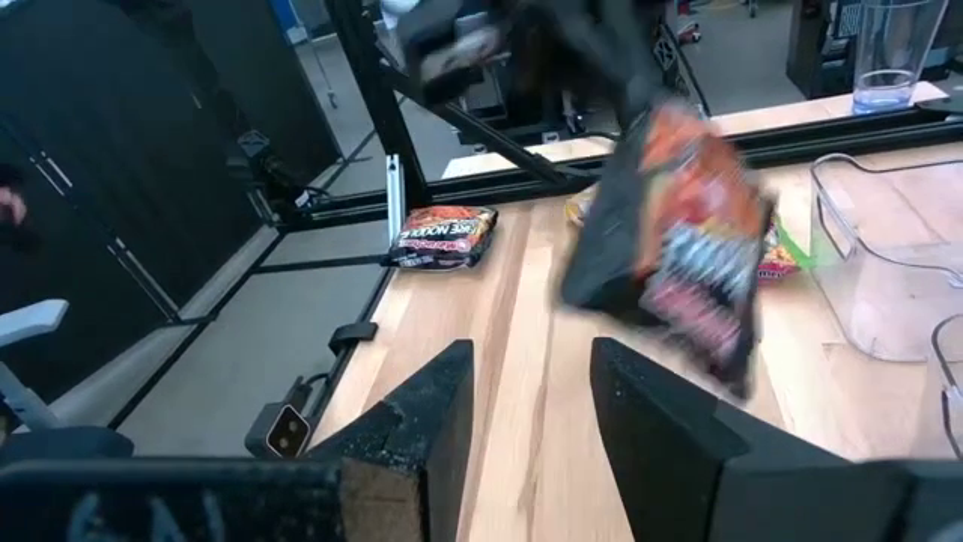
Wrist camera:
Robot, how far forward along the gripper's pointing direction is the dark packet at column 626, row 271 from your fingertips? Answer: About 3.2 in.
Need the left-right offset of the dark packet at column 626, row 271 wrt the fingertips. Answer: 1.8 in right.
